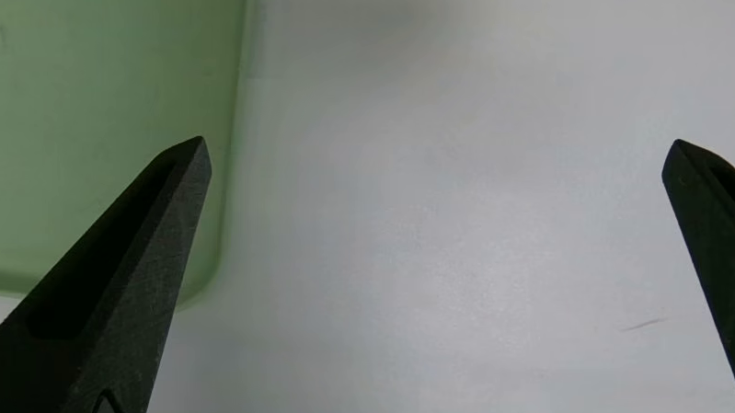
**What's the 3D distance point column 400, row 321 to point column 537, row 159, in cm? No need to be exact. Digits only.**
10

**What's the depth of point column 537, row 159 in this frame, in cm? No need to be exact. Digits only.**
27

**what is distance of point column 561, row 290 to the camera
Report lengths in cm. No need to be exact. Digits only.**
28

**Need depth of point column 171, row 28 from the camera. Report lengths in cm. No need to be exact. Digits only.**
26

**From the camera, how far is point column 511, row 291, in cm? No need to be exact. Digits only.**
28

